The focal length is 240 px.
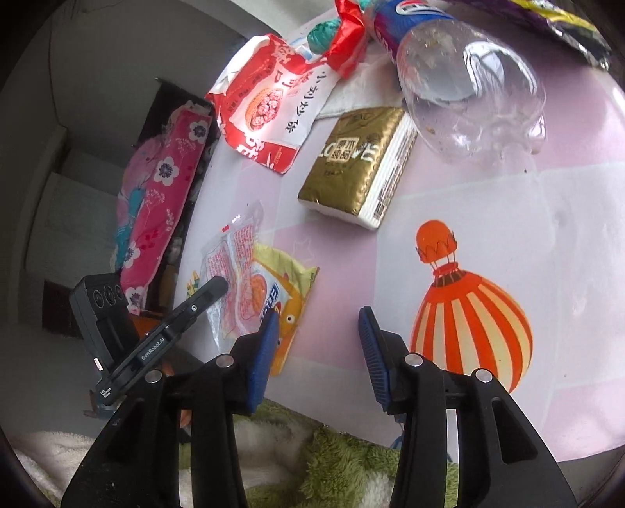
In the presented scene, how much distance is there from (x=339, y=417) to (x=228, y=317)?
0.482ft

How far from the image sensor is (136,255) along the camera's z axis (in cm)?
150.5

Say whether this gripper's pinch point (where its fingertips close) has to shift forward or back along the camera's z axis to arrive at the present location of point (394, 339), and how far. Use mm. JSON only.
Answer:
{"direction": "back", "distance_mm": 38}

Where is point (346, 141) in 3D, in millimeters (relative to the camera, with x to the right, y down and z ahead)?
(18, -73, 138)

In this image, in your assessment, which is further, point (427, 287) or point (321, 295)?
point (321, 295)

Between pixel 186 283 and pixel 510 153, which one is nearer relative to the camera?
pixel 510 153

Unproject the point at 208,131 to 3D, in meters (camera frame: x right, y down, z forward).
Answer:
(-1.052, -1.217, 1.919)

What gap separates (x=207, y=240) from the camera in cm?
30.2

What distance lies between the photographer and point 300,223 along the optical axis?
18.9 centimetres

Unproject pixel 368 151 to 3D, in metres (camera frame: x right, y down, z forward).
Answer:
(0.029, -0.059, 0.124)

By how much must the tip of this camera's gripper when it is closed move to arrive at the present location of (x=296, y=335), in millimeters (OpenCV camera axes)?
(-16, 19, 34)

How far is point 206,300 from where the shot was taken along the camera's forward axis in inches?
7.58

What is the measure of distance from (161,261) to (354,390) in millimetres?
2103

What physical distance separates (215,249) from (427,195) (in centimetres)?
24.5

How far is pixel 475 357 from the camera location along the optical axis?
87 millimetres

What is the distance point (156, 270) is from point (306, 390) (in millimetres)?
1968

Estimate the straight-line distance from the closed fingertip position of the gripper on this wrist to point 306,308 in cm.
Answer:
3.6

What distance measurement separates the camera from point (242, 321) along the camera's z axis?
20.6 centimetres

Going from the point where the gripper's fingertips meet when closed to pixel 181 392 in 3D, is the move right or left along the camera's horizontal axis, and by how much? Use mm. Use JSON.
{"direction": "left", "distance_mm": 45}

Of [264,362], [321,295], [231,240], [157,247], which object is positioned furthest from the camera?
[157,247]

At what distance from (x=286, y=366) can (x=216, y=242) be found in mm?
185

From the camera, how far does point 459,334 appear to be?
0.10 meters

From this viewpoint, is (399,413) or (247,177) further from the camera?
(247,177)

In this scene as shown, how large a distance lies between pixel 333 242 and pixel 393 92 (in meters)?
0.13

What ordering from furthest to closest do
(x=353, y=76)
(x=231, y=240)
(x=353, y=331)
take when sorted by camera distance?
1. (x=231, y=240)
2. (x=353, y=76)
3. (x=353, y=331)

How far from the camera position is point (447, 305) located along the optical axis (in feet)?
0.34

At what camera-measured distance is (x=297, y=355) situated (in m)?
0.16
